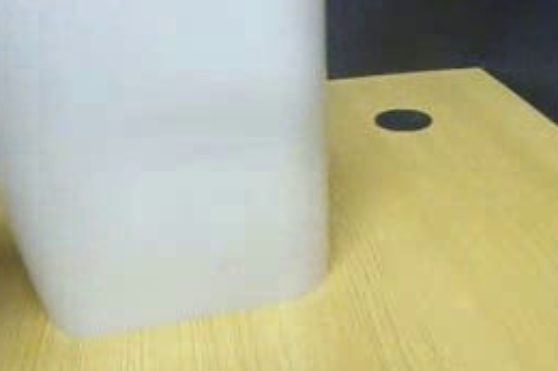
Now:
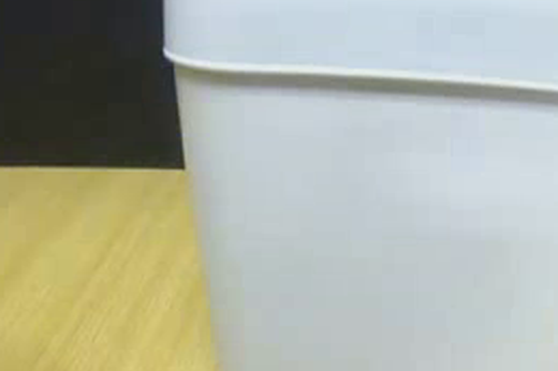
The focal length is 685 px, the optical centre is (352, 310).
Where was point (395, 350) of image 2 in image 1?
[145, 173]
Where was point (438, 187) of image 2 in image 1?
[134, 24]
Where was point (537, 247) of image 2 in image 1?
[227, 57]
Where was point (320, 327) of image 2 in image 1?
[79, 165]
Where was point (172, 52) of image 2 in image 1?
out of view
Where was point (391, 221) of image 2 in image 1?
[106, 60]
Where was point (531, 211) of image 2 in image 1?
[211, 27]
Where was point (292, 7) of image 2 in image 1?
out of view
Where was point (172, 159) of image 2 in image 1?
out of view
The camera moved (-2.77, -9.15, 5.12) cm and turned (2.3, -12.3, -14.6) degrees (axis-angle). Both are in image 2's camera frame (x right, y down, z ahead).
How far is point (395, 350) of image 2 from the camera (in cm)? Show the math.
Match in image 1: (145, 173)
Lens distortion: too large to triangulate
Depth ≈ 26.7 cm
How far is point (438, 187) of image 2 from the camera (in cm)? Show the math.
Match in image 1: (134, 24)
Lens distortion: too large to triangulate
Depth ≈ 21.8 cm
